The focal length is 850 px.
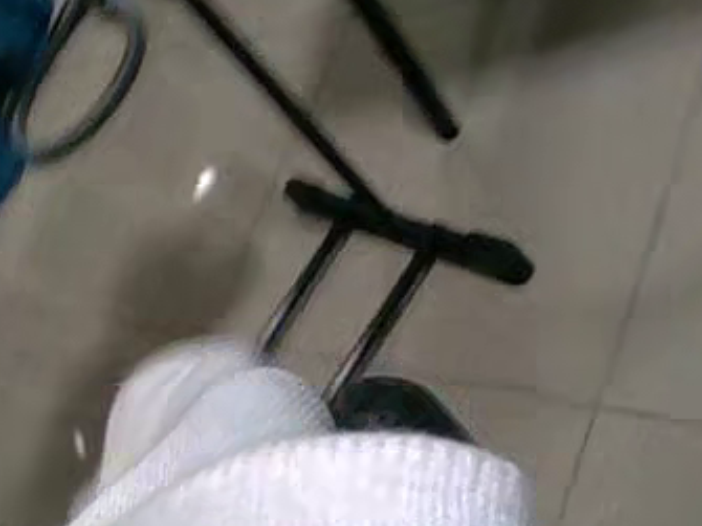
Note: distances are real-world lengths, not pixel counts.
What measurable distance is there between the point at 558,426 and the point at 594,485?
0.062m

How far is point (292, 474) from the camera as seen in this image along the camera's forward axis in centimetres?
5.9

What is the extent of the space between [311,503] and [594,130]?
885 millimetres

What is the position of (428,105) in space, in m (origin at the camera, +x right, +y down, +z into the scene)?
(0.081, -0.169, 0.951)

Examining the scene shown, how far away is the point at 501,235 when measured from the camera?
88.8cm

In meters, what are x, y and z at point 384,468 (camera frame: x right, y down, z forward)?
(0.002, 0.014, 0.059)

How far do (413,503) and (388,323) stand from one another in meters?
0.837

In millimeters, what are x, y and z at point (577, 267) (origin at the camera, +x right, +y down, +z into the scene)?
(213, 6, 830)

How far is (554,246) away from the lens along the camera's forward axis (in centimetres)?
85.3

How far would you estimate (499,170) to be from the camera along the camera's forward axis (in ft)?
3.048

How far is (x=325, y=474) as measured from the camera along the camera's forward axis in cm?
5.8

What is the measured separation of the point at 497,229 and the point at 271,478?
85.2cm

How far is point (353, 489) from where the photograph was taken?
0.189ft

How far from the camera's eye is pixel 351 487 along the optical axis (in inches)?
2.27

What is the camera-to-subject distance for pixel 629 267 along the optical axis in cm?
80.5

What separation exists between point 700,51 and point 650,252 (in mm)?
223

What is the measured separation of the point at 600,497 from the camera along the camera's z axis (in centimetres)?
71.0
